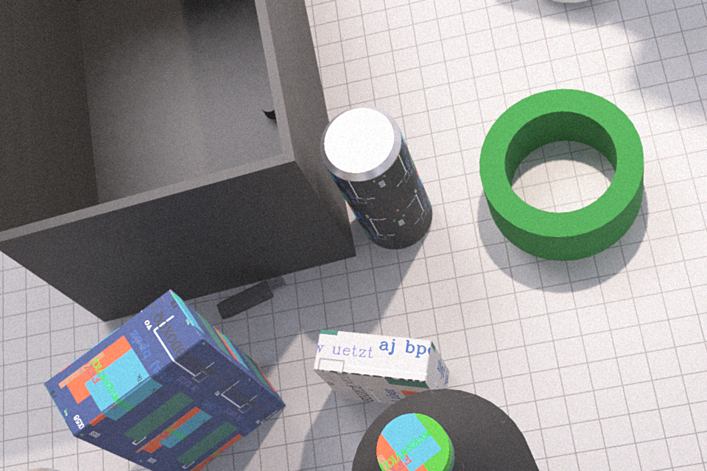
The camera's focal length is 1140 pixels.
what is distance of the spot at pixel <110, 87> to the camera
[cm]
Approximately 94.0 centimeters
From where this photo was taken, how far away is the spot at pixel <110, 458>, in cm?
Approximately 82.6 centimeters
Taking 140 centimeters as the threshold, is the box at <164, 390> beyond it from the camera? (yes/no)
No
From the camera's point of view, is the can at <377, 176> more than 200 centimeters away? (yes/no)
No
